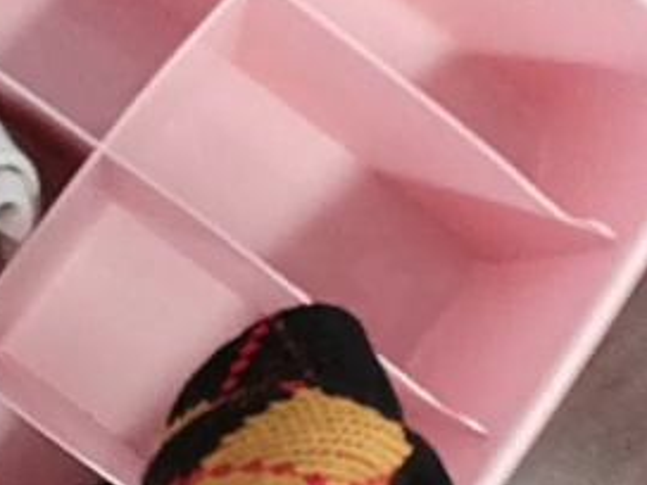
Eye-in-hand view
quick check: point <286, 15> or point <308, 86> closer to cam?
Point <286, 15>.
distance camera point <446, 398>
I need it in centimetres.
21.3 cm.
Measured from the camera, is point <543, 55> farther than point <398, 483>? Write 1 for yes and 0 for no.
1
depth of point <617, 58>
I need it in centimetres.
21.9 cm.
